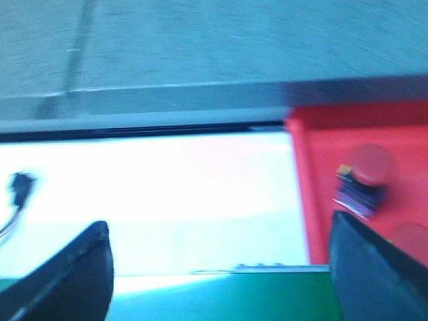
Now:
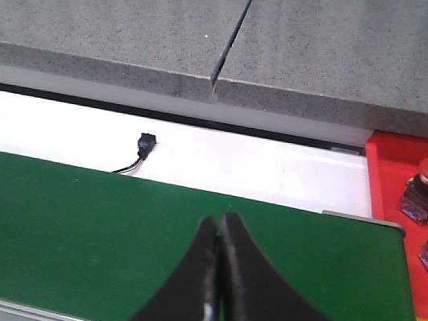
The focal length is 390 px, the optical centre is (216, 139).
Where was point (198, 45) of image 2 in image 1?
[46, 39]
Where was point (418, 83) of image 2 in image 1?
[337, 30]
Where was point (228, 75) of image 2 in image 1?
[84, 82]
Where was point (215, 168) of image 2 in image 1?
[110, 197]
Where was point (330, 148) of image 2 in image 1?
[249, 130]
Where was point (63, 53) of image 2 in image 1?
out of view
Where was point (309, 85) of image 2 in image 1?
[195, 71]
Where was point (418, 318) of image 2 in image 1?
out of view
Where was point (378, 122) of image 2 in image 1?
[292, 99]
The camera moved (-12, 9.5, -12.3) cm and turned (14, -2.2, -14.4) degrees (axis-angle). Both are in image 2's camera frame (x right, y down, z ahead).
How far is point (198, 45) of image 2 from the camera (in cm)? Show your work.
Same point in image 1: (46, 39)
Lens distortion: small
Corrected for the turn = (46, 39) rotated by (-14, 2.2, 14.4) degrees = (87, 101)
Disparity in x = 87 − 198 = -111 px
Pixels from centre = 87 − 216 = -129 px
Depth = (focal length × move right − pixels from centre × move ahead) / disparity = (390 × (-12) − (-129) × (-12.3)) / (-111) = (-4680 − 1586.7) / (-111) = -6266.7 / (-111) = 56.5 cm
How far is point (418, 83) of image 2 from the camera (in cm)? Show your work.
Same point in image 1: (337, 30)
Lens distortion: small
Corrected for the turn = (337, 30) rotated by (-14, 2.2, 14.4) degrees = (361, 161)
Disparity in y = 161 − 83 = 78 px
Pixels from centre = 161 − 139 = 22 px
Depth = (focal length × move down − pixels from centre × move ahead) / disparity = (390 × 9.5 − 22 × (-12.3)) / 78 = (3705 − (-270.6)) / 78 = 3975.6 / 78 = 51.0 cm
